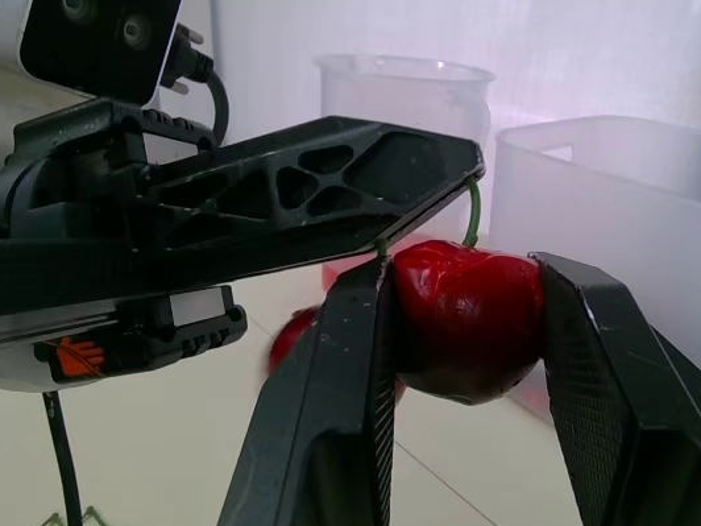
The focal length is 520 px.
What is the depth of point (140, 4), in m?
0.130
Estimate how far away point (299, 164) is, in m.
0.098
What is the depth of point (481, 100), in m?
0.520
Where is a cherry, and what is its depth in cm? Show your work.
Location: (468, 315)
Edge pixels: (468, 248), (468, 402)
Size in the image = 402 − 248 = 154 px
Physical size ≈ 2.6 cm
Distance from the camera = focal length × physical size ÷ size in the image = 520 × 2.6 ÷ 154 = 8.8 cm
